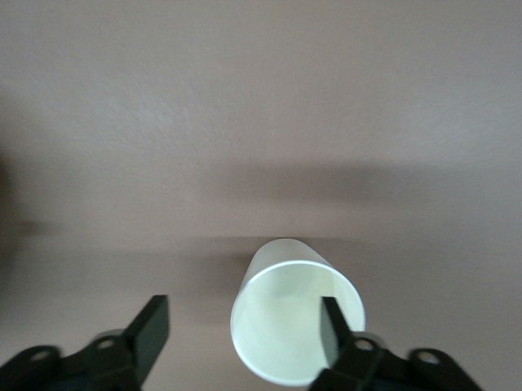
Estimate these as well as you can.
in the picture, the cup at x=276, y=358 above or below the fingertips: below
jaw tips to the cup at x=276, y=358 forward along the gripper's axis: 2.5 centimetres
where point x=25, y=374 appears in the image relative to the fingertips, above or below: below
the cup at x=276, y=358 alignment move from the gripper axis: 1.8 centimetres to the right / 3.8 centimetres down
